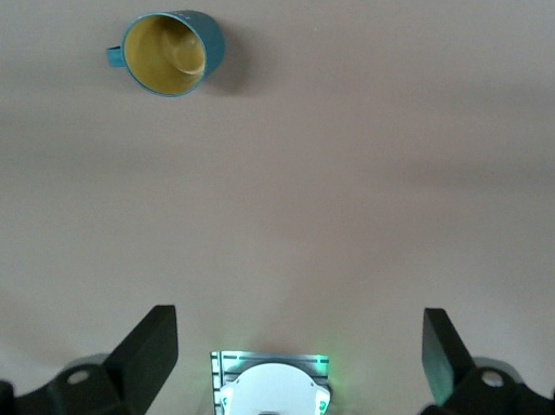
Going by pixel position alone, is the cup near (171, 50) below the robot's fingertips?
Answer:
No
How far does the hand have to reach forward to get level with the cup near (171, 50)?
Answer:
35.3 centimeters
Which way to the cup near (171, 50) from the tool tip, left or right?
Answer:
Left
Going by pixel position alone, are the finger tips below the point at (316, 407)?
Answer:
No
